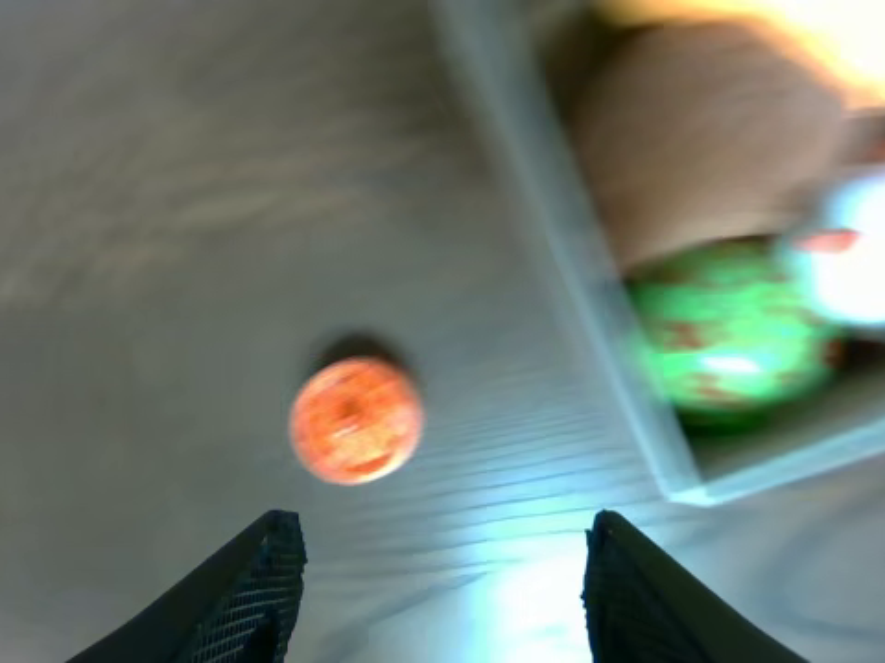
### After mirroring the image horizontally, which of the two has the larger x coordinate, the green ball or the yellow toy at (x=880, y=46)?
the green ball

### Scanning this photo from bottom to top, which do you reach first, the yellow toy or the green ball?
the green ball

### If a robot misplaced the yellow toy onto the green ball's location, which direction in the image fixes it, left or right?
right

